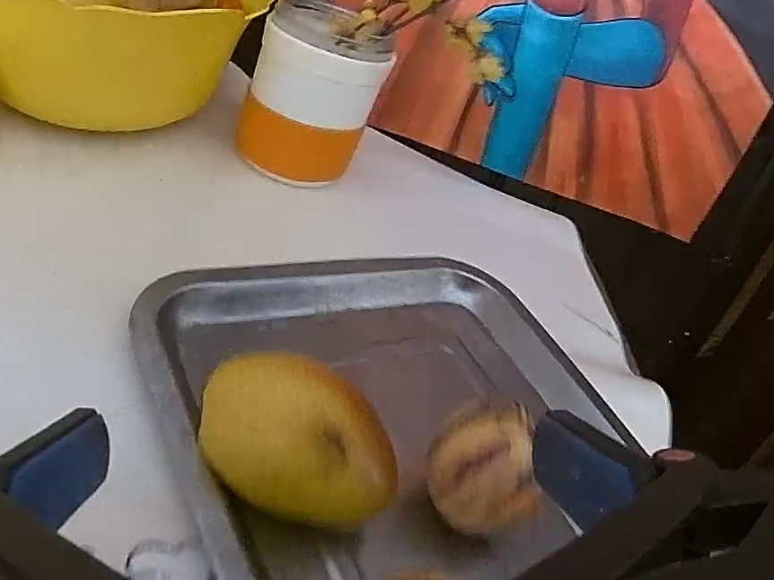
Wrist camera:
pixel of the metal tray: x=315, y=291
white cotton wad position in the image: can't see any white cotton wad
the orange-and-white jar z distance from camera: 377 mm
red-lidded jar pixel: not in frame
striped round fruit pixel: x=480, y=478
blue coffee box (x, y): not in the image
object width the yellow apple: 66 mm
